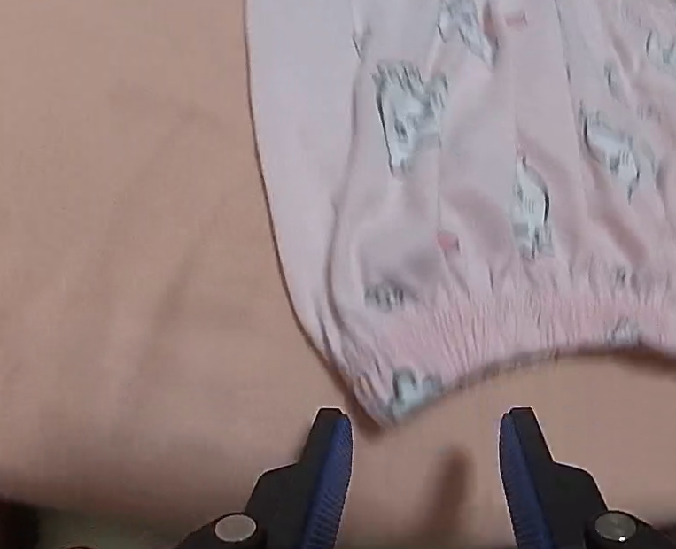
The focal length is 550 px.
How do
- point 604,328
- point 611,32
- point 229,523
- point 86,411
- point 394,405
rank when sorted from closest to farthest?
point 229,523, point 86,411, point 394,405, point 604,328, point 611,32

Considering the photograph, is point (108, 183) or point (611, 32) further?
point (611, 32)

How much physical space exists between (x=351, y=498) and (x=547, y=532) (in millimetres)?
66

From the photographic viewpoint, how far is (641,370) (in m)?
0.186

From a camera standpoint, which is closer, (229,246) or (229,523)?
(229,523)

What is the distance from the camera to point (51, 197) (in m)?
0.119

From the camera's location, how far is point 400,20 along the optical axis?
189 mm

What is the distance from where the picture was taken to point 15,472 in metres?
0.098

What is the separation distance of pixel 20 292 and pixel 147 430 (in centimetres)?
4.3

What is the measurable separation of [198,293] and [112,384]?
3.0 centimetres

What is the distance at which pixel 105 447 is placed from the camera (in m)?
0.108

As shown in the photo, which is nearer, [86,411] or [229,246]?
[86,411]

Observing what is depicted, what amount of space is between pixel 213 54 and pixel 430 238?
8.5 centimetres

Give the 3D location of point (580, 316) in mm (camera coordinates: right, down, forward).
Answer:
(81, 14, 171)

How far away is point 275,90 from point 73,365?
94 millimetres

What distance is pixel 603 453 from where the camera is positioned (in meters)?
0.165

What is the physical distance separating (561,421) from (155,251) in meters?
0.132

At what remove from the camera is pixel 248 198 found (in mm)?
142

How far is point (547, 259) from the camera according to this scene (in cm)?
17.2

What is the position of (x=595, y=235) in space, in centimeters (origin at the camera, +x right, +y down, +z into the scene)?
(9.5, -1.5, 18.7)

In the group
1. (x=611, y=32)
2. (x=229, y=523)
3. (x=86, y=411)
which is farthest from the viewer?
(x=611, y=32)

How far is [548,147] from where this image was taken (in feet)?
0.626

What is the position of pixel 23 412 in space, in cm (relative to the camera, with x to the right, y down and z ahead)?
(-7.0, 2.9, 10.2)
